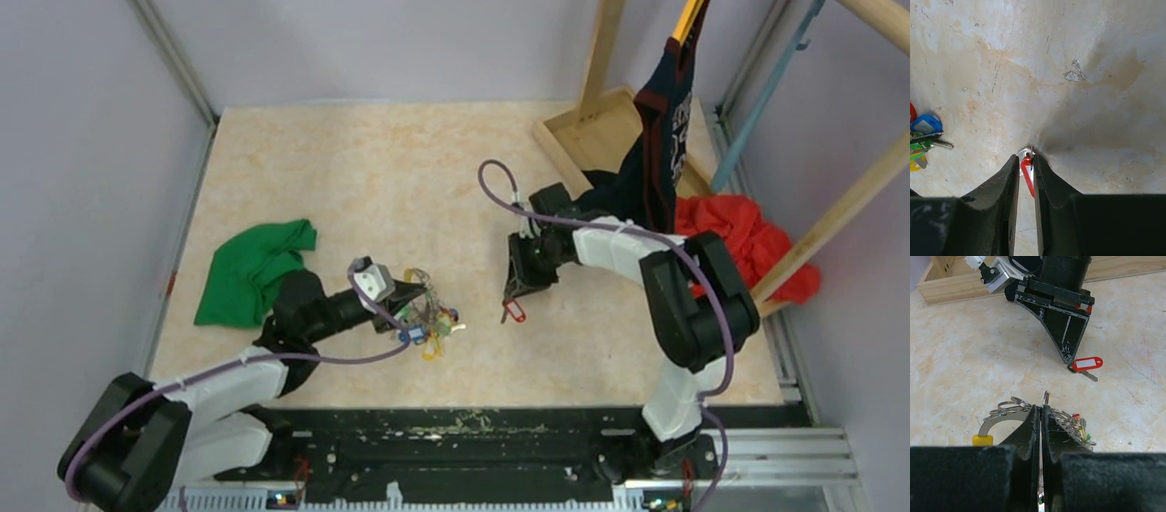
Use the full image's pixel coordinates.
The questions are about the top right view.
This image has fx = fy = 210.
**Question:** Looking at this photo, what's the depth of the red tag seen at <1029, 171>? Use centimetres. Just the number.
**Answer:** 16.5

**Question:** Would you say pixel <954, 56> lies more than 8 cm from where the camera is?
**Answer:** Yes.

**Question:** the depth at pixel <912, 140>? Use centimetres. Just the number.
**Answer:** 19.6

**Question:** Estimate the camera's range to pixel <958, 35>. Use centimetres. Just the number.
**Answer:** 13.8

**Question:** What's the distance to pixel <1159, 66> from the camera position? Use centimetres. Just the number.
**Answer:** 9.7

